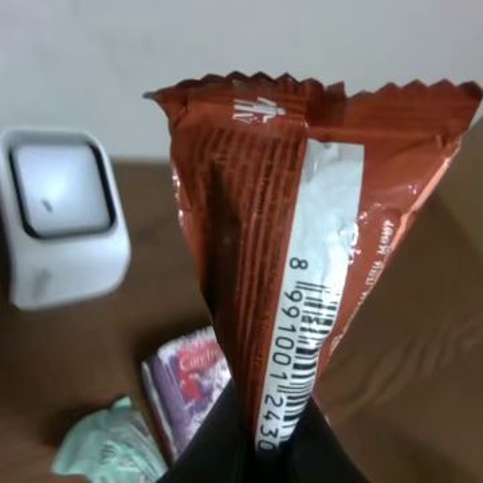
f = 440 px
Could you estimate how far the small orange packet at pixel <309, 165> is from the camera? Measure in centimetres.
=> 6.7 cm
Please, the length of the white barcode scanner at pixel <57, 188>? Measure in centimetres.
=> 13.8 cm
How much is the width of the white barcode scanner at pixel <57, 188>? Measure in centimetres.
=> 8.6 cm
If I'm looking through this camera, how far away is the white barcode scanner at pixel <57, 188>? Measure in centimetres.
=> 33.4 cm
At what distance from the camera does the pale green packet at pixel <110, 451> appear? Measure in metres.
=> 0.276 m
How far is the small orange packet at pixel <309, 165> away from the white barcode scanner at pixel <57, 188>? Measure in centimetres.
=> 31.5 cm
